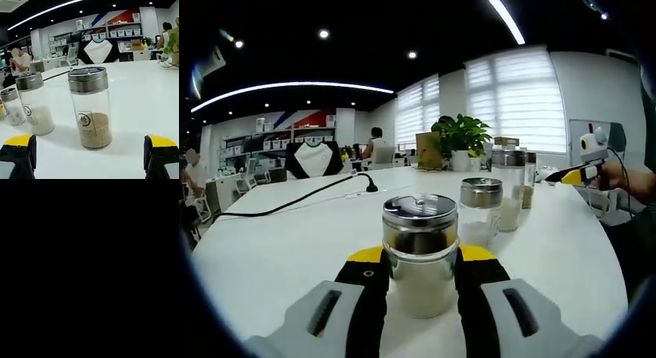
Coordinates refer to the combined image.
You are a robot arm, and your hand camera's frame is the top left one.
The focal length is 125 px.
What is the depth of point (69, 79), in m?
0.162
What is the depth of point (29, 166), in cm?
6.5
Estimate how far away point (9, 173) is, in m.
0.046
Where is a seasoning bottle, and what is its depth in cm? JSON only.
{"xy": [91, 108], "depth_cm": 15.9}
